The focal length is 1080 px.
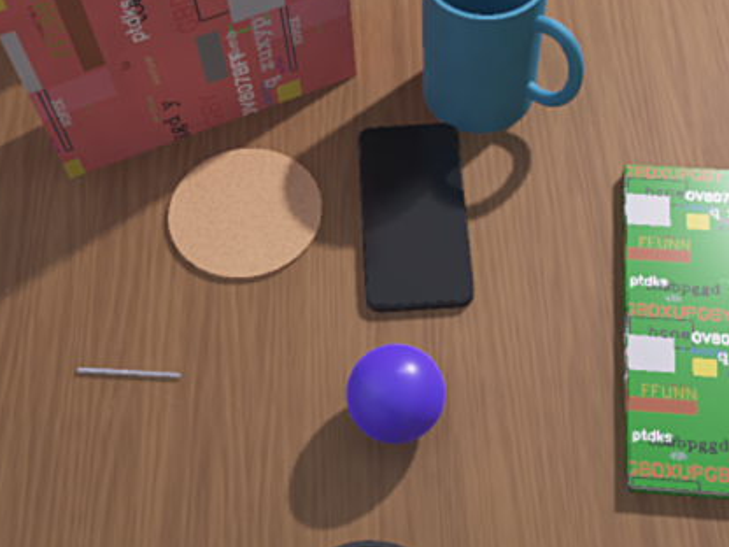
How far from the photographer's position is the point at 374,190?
0.709 metres

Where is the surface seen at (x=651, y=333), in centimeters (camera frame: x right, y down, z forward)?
(17.2, 3.6, 64.1)

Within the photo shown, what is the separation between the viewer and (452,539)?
1.955 ft

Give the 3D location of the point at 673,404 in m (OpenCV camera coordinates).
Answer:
(0.179, 0.076, 0.617)

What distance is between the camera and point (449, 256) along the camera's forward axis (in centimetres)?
68.0

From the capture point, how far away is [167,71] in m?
0.692

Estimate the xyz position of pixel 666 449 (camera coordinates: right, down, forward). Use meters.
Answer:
(0.172, 0.100, 0.603)

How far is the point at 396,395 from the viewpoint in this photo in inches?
22.98

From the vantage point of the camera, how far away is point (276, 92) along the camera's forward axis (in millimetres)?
749

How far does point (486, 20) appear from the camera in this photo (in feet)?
2.118

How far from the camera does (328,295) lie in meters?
0.680

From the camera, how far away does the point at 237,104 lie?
743mm

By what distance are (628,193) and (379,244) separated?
0.537 feet
